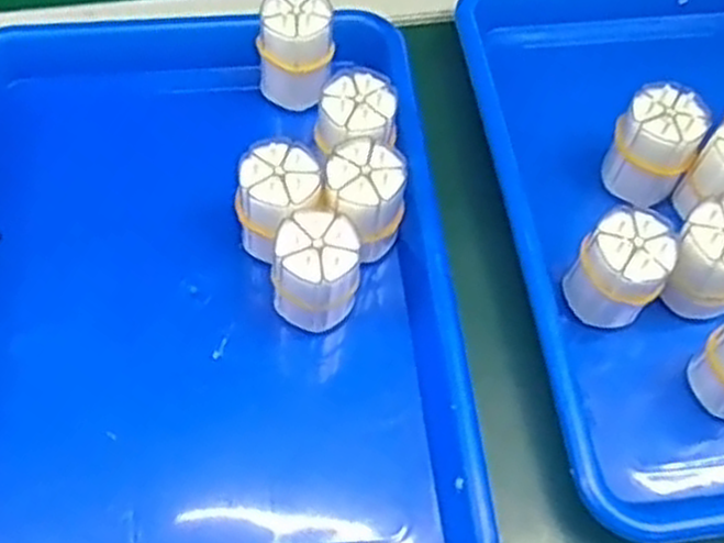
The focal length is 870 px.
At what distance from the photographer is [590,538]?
16.10 inches

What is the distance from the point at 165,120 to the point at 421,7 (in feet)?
0.569

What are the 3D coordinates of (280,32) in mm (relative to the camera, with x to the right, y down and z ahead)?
(-43, -125, 453)

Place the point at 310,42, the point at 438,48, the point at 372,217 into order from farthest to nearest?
the point at 438,48 > the point at 310,42 > the point at 372,217

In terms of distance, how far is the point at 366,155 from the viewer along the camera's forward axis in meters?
0.414

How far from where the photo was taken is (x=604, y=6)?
0.541 meters

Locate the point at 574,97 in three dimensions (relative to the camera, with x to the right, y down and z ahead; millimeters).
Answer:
(133, -109, 547)

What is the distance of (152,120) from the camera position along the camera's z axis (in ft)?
1.643

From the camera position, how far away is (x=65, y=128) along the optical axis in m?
0.484

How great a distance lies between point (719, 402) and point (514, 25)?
25.0 centimetres

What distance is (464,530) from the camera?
372 mm

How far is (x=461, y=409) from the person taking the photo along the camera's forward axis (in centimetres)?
39.3

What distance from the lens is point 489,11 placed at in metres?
0.520

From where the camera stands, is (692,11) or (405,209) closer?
(405,209)

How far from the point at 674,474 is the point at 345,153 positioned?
0.215 metres

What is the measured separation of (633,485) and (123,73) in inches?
13.89

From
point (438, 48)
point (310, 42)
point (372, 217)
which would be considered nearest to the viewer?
point (372, 217)

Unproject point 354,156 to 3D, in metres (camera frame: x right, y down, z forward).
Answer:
(-0.004, -0.055, 0.413)

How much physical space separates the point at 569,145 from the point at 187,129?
22.3 cm

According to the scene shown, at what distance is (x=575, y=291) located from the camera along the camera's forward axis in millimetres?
443

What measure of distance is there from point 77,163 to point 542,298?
262mm

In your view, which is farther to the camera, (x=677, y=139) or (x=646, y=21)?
(x=646, y=21)

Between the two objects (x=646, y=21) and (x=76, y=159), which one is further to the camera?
(x=646, y=21)
